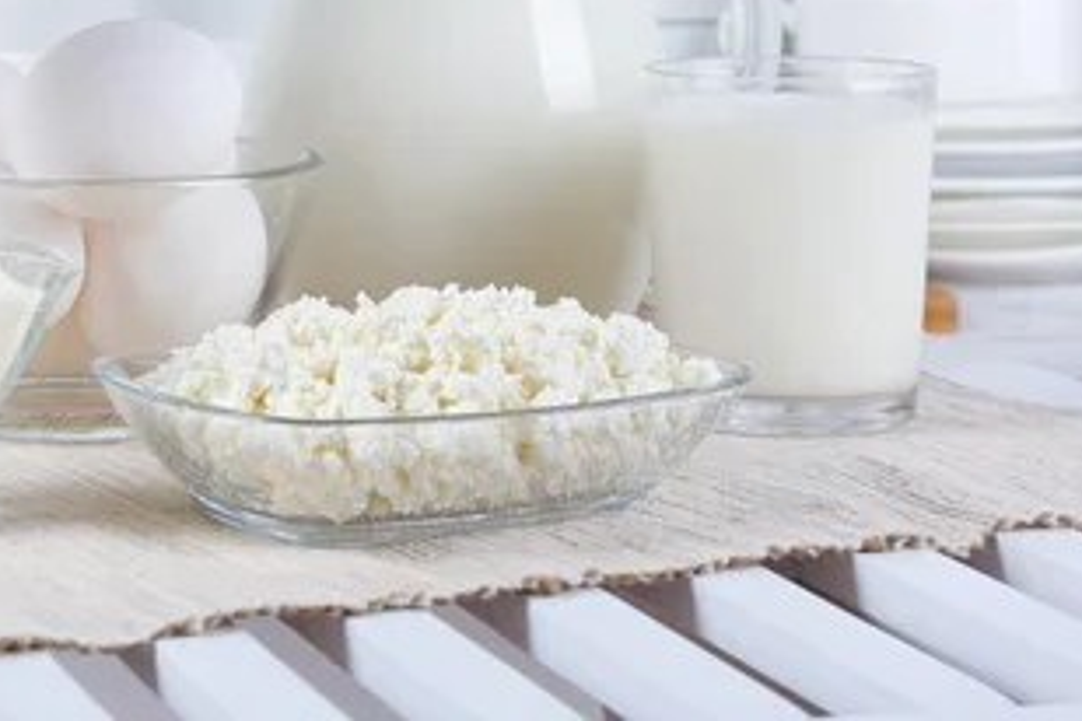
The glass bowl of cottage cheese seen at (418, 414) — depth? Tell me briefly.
Roughly 105.9 centimetres.
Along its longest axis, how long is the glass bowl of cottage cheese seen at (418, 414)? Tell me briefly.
around 14.5 centimetres
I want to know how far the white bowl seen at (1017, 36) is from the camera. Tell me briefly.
Maybe 169.3 centimetres.
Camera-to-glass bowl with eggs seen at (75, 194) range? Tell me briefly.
118.2 centimetres or so.
